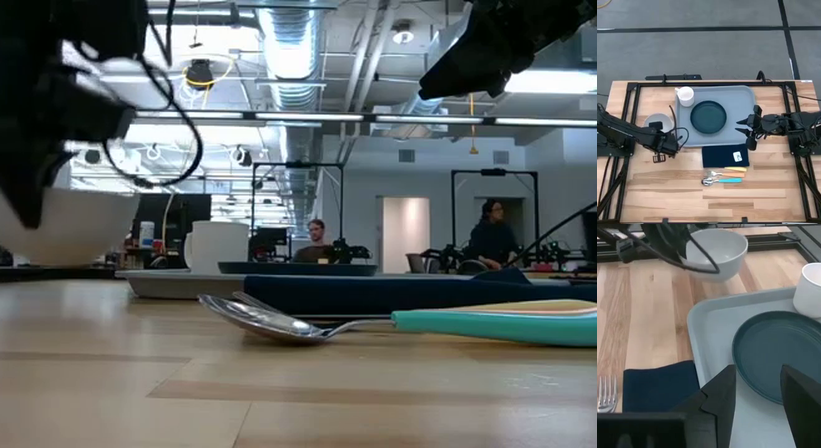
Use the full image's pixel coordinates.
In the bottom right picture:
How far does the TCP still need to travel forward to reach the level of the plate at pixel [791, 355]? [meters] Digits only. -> 0.240
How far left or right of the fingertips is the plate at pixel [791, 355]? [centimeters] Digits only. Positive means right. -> 8.3
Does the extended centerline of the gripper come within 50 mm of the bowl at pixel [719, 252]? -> No
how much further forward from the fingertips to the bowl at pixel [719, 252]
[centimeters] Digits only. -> 42.0
